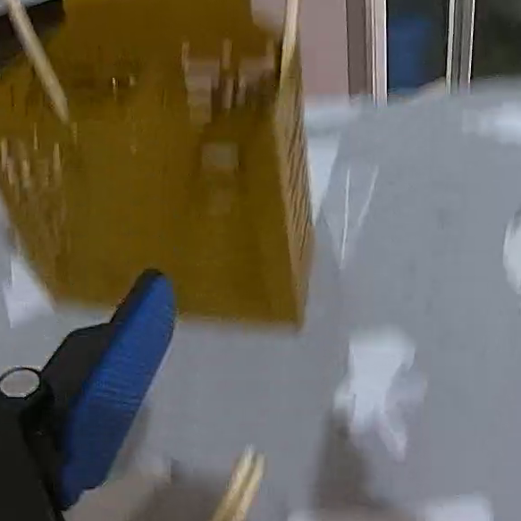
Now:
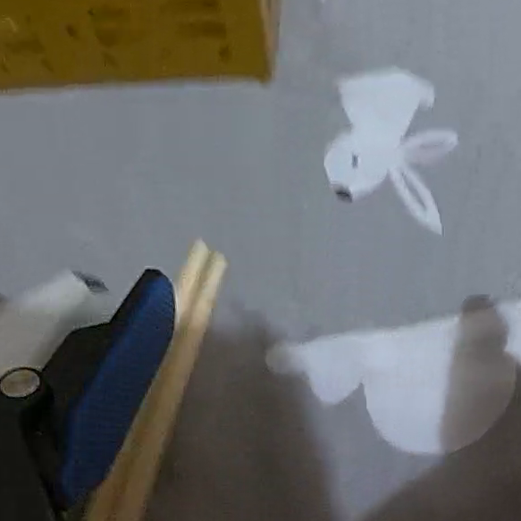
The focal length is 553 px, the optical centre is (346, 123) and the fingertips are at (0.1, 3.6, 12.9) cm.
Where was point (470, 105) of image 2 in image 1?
[442, 361]
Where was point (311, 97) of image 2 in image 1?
[328, 349]
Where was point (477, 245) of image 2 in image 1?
[445, 466]
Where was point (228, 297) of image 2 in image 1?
[266, 488]
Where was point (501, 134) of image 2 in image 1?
[461, 384]
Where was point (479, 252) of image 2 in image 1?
[447, 472]
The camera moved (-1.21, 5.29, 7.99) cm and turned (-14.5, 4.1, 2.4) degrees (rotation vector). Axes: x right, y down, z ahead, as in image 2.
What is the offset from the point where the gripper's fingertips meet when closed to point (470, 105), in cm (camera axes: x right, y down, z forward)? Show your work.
In image 1: (442, 361)
Lens distortion: too large to triangulate
Depth by eye ≈ 18.5 cm
Right of the camera = (x − centre x) × depth ÷ focal length = (470 − 346) × 18.5 ÷ 553 = 4.1 cm
Down from the camera = (y − centre y) × depth ÷ focal length = (105 − 123) × 18.5 ÷ 553 = -0.6 cm
From the fingertips = (right, down, depth) − fingertips = (4.1, -0.6, 18.5) − (0.1, 3.6, 12.9) = (4.0, -4.2, 5.6) cm
Between the fingers? no
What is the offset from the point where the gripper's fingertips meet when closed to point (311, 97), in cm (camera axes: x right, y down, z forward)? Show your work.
In image 1: (328, 349)
Lens distortion: too large to triangulate
Depth by eye ≈ 19.0 cm
Right of the camera = (x − centre x) × depth ÷ focal length = (311 − 346) × 19.0 ÷ 553 = -1.2 cm
Down from the camera = (y − centre y) × depth ÷ focal length = (97 − 123) × 19.0 ÷ 553 = -0.9 cm
From the fingertips = (right, down, depth) − fingertips = (-1.2, -0.9, 19.0) − (0.1, 3.6, 12.9) = (-1.3, -4.5, 6.1) cm
Between the fingers? no
